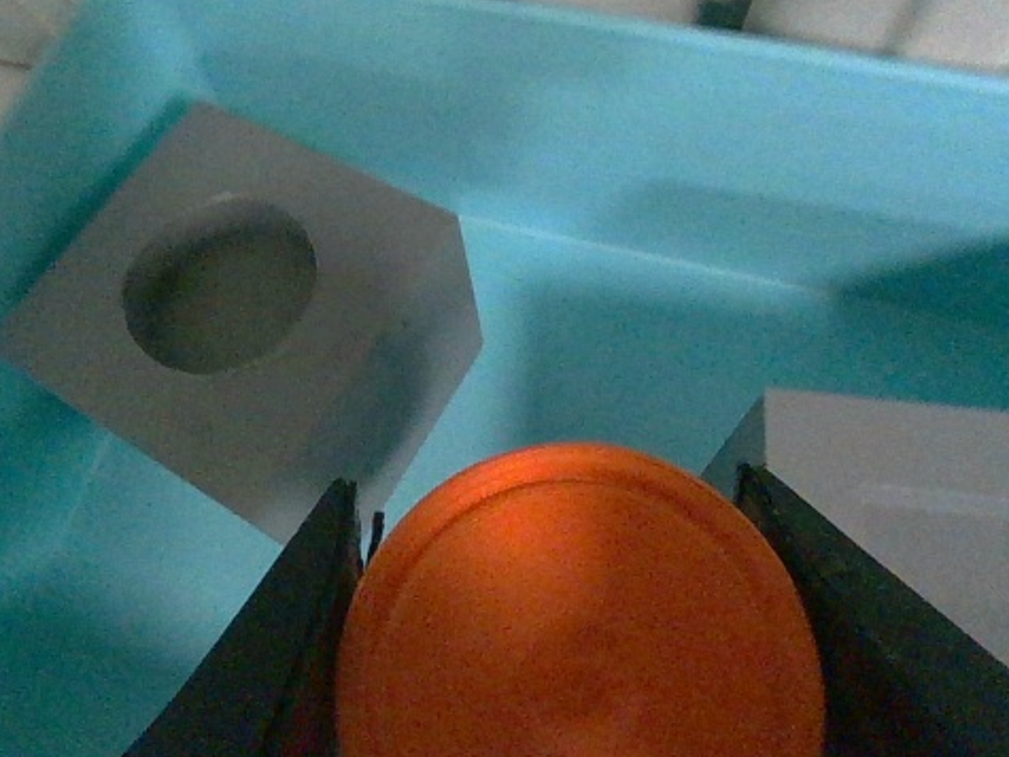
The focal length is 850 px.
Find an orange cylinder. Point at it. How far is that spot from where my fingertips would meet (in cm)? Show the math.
Where the fingertips would meet: at (511, 493), depth ~ 10.0 cm
Orange cylinder: at (580, 636), depth ~ 7.9 cm
Forward = object depth - fingertip depth = 7.9 - 10.0 = -2.1 cm
Right of the fingertips ~ 0.5 cm
Down from the fingertips ~ 0.9 cm
Straight-line distance = sqrt(forward**2 + right**2 + down**2) = sqrt((-2.1)**2 + 0.5**2 + 0.9**2) = 2.3 cm
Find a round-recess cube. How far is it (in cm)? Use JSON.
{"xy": [241, 326], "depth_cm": 21.0}
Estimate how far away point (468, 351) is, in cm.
26.4
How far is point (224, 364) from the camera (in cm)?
20.5
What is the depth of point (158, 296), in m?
0.22
